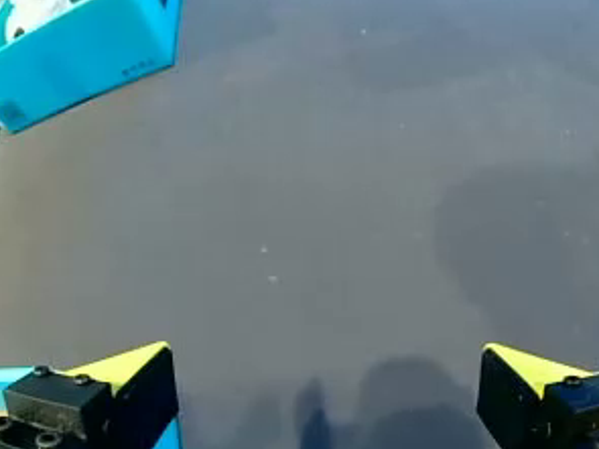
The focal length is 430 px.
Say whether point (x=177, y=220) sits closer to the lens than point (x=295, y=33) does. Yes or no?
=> yes
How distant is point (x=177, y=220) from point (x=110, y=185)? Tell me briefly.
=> I get 11.1 cm.
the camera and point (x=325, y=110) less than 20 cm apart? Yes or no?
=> no
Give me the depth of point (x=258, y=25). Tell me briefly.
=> 52.1 cm from the camera.
